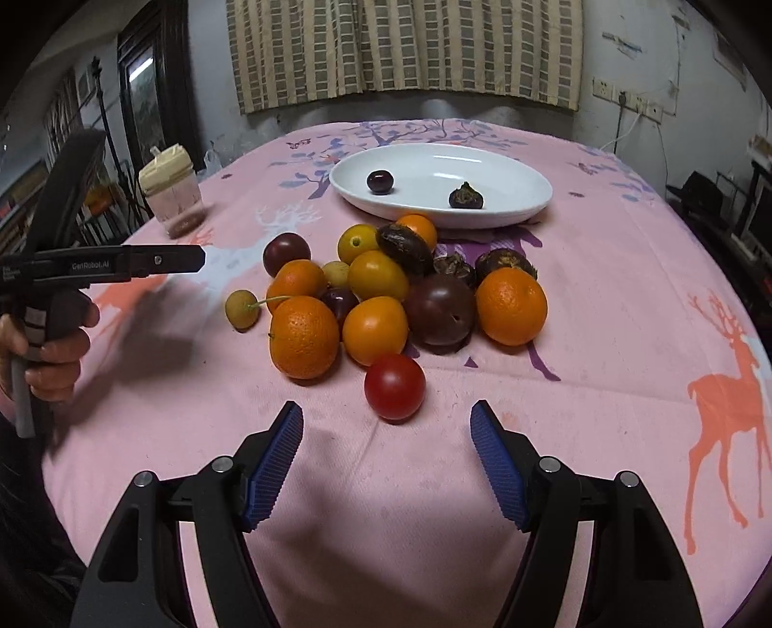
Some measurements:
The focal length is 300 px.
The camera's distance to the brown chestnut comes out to twenty-six centimetres.
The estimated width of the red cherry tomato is three centimetres.
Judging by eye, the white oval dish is thirty-two centimetres from the camera.
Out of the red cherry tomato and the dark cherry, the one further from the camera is the dark cherry.
